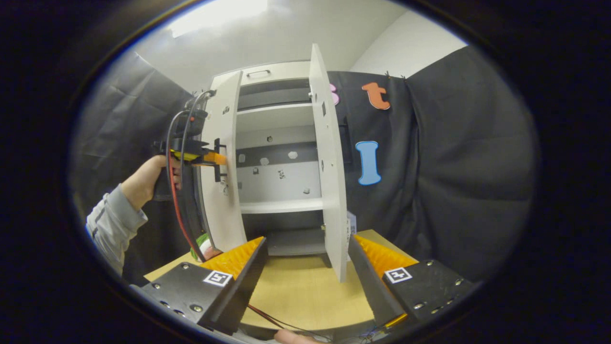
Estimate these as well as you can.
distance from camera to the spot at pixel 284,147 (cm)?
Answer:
Its depth is about 83.2 centimeters.
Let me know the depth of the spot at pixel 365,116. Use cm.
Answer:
Estimated at 85.8 centimeters.
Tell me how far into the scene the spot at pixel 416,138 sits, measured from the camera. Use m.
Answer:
The spot at pixel 416,138 sits about 0.830 meters away.
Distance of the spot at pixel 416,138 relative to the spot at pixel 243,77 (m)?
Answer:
Roughly 1.099 meters in a straight line.
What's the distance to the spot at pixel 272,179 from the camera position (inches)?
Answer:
Around 32.7 inches.
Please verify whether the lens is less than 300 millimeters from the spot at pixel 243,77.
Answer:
No.
